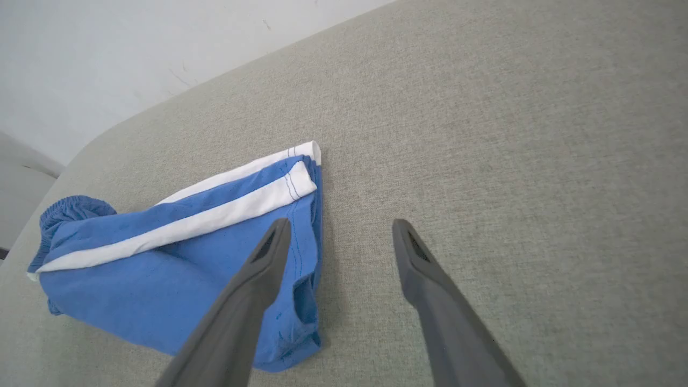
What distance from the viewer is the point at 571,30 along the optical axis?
7.53 inches

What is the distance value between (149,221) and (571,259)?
0.877ft

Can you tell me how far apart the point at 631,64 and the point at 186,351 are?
0.270 metres

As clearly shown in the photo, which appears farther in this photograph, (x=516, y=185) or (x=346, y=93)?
(x=346, y=93)

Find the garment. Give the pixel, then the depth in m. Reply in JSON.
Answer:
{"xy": [162, 258], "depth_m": 0.187}

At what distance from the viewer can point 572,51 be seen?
7.09 inches

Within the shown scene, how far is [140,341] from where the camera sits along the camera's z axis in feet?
0.543

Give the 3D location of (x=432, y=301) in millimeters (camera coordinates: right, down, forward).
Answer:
(24, 29, 71)

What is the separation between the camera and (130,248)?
0.626 ft

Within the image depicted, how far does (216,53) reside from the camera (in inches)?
22.30

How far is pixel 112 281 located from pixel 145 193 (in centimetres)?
12.9

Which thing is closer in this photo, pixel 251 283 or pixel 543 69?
pixel 251 283

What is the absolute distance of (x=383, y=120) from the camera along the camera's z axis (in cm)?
20.6

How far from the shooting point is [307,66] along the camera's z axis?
0.305 metres

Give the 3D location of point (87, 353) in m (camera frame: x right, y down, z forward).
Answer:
(-0.223, 0.142, 0.220)

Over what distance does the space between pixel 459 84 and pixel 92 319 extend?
1.038 feet

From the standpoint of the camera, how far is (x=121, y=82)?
2.076 feet

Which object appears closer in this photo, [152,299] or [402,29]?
[152,299]
